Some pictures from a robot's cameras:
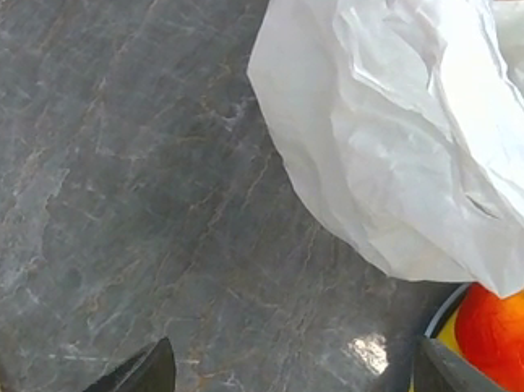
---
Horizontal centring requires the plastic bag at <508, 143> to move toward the left.
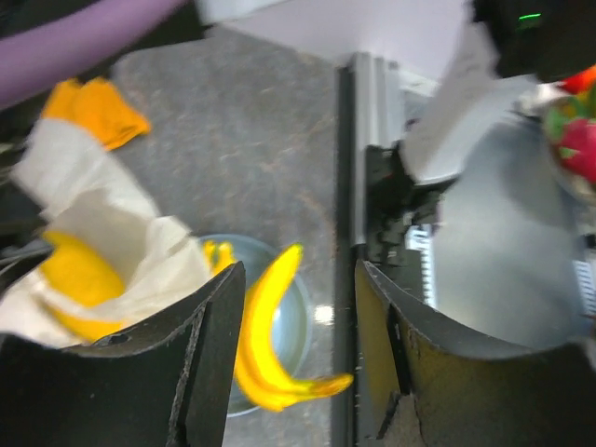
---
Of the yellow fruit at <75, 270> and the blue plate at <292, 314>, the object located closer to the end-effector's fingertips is the yellow fruit.
